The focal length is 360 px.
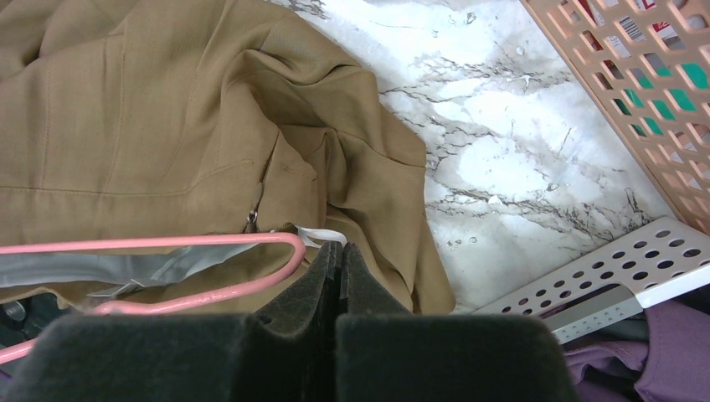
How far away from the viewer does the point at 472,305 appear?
0.317 m

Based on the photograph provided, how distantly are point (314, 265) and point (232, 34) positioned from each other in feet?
0.706

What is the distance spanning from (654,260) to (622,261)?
20 millimetres

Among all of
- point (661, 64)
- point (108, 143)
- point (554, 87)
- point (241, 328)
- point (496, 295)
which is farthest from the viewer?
point (496, 295)

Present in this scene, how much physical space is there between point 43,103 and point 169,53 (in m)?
0.102

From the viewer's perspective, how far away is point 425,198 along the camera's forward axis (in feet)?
0.971

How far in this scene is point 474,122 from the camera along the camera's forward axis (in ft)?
0.889

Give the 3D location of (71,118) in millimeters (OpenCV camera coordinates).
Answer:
(-216, -64, 271)

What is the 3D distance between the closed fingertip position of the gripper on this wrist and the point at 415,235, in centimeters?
13.9

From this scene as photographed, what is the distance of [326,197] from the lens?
0.274 metres

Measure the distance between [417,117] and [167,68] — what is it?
7.50 inches

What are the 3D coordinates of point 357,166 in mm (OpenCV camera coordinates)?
(0, -28, 273)

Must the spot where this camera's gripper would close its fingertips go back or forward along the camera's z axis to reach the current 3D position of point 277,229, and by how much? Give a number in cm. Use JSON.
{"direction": "forward", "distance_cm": 7.4}

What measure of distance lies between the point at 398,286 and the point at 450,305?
5.3 cm

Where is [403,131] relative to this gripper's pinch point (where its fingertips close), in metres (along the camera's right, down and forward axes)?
(0.039, -0.073, 0.122)

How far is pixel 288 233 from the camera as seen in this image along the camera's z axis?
0.206 m

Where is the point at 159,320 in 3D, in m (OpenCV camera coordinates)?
(-0.019, 0.011, 0.034)

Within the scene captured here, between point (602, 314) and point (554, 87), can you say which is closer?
point (602, 314)

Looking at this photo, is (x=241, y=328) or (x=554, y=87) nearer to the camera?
(x=241, y=328)

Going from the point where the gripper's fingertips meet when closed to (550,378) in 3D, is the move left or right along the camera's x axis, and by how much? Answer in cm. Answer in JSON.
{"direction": "right", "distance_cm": 2.1}

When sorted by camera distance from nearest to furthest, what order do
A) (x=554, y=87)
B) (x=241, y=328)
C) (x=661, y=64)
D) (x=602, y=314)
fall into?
(x=241, y=328), (x=661, y=64), (x=602, y=314), (x=554, y=87)

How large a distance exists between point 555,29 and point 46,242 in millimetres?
408

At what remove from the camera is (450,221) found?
0.298 metres

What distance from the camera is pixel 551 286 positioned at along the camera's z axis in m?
0.275

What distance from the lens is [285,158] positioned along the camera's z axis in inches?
9.26

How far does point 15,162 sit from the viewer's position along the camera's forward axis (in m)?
0.271

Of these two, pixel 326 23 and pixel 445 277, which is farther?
pixel 445 277
